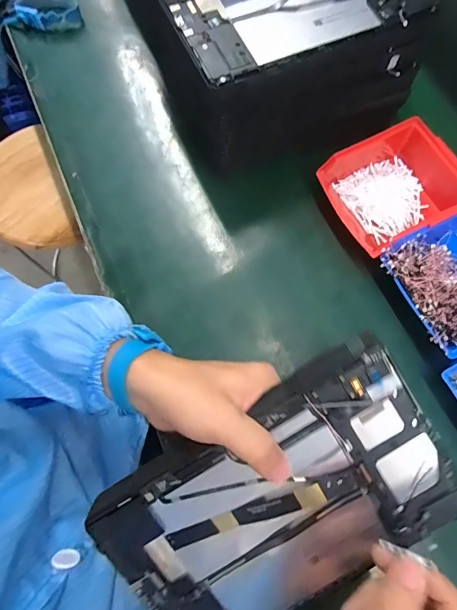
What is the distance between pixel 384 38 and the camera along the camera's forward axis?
317 millimetres

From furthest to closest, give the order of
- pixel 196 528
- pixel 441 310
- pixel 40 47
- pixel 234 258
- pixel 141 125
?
pixel 40 47, pixel 141 125, pixel 234 258, pixel 441 310, pixel 196 528

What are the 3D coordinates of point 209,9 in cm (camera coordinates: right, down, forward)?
(-1.7, -26.2, 31.5)

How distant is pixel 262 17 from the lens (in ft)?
1.032

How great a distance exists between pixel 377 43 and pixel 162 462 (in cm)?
40.4

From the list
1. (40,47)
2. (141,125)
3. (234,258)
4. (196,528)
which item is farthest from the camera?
(40,47)

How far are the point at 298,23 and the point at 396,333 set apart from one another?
0.318 metres

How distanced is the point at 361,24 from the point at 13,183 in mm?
725

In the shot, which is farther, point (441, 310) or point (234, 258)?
point (234, 258)

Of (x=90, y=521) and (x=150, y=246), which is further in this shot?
(x=150, y=246)

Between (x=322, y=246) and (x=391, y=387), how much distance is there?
0.207 meters

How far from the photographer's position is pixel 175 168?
1.503ft

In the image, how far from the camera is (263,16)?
314mm

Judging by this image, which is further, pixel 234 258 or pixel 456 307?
pixel 234 258

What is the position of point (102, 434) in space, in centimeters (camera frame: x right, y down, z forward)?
(-14.9, 15.2, 51.4)

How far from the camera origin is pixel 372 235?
42.0 cm

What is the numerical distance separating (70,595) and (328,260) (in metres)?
0.363

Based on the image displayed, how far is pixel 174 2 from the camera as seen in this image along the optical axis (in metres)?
0.317

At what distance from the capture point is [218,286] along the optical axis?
419 mm

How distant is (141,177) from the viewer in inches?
18.04

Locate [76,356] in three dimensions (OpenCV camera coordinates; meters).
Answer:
(-0.113, 0.036, 0.315)

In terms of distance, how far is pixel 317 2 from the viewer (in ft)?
1.072

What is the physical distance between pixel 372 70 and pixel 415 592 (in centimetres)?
42.3
